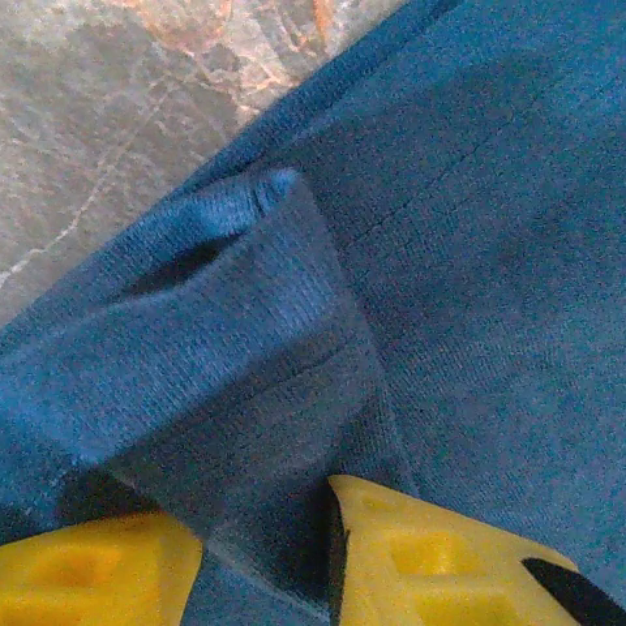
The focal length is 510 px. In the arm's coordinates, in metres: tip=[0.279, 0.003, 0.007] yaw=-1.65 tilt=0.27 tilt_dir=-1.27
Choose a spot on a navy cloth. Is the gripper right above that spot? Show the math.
Navy cloth: at (402, 290)
Going straight down, the gripper lands at: (250, 504)
Error right in the image ≈ 0.030 m
Error up in the image ≈ 0.037 m
Image right, in the arm's axes = (cos(yaw), sin(yaw)) = (cos(-1.65), sin(-1.65)) = (-0.079, -0.997)
Image up, in the arm's axes = (-sin(yaw), cos(yaw)) = (0.997, -0.079)
Move = error right × image right + error up × image up = 0.030 × (-0.079, -0.997) + 0.037 × (0.997, -0.079) = (0.035, -0.033) m
New position = tip + move = (0.279, 0.003) + (0.035, -0.033) = (0.314, -0.030) m
Distance to move = √(0.035² + (-0.033)²) = 0.048 m
Lined up (within 0.02 m)? 0.048 ≥ 0.02, so no
